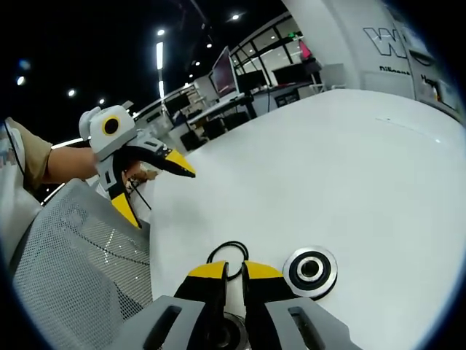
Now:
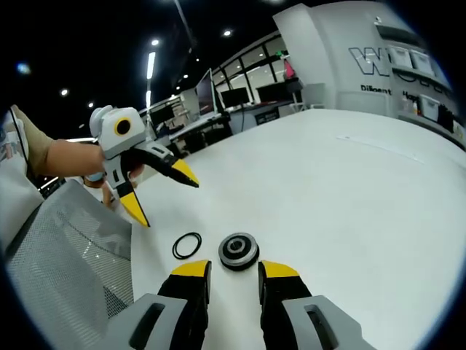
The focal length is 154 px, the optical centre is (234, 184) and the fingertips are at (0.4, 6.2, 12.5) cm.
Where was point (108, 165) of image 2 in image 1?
[101, 167]
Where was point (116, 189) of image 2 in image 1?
[108, 191]
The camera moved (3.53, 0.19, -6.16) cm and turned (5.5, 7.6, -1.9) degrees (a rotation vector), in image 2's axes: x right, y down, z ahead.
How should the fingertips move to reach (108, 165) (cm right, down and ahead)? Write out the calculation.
Same point in image 1: (101, 167)
Lens distortion: too large to triangulate
Depth ≈ 17.0 cm
Right of the camera ≈ -18.6 cm
Down from the camera ≈ -2.7 cm
Offset = (right, down, depth) - fingertips = (-18.6, -2.7, 17.0) - (0.4, 6.2, 12.5) = (-19.0, -8.9, 4.5) cm
Between the fingers? no
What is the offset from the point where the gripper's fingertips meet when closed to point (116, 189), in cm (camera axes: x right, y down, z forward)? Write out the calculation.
Same point in image 1: (108, 191)
Lens distortion: too large to triangulate
Depth ≈ 15.4 cm
Right of the camera ≈ -15.0 cm
Down from the camera ≈ 0.6 cm
Offset = (right, down, depth) - fingertips = (-15.0, 0.6, 15.4) - (0.4, 6.2, 12.5) = (-15.4, -5.6, 2.9) cm
Between the fingers? no
